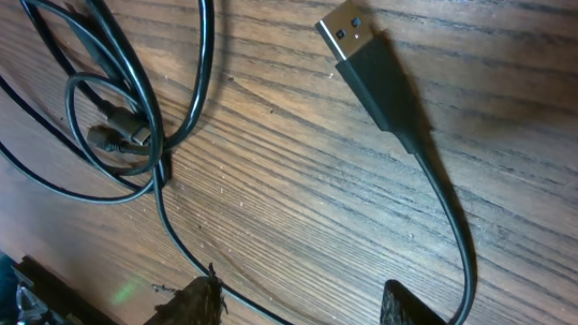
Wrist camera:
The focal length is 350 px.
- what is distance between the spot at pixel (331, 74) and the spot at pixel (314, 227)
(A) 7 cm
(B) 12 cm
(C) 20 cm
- (A) 7 cm
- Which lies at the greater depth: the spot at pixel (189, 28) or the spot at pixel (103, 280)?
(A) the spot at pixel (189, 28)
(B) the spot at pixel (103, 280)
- (B) the spot at pixel (103, 280)
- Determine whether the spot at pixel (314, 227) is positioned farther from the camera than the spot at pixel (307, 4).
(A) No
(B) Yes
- (B) Yes
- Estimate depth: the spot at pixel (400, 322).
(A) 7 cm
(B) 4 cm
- (A) 7 cm
